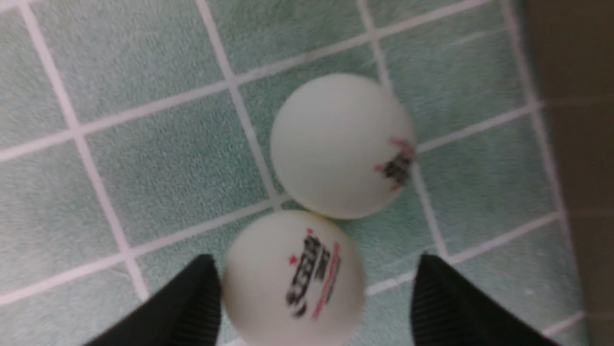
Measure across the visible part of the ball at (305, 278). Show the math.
Actual size ~ 3.8 cm
Edge pixels: (222, 278), (364, 278)
Apparent size = 364 - 222 = 142 px
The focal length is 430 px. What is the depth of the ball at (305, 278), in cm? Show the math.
Distance = focal length * actual size / apparent size = 430 * 3.8 / 142 = 11.5 cm
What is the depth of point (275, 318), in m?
0.11
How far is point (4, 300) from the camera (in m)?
0.13
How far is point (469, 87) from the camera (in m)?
0.15
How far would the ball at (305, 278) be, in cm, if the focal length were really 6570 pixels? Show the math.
Distance = focal length * actual size / apparent size = 6570 * 3.8 / 142 = 175.8 cm
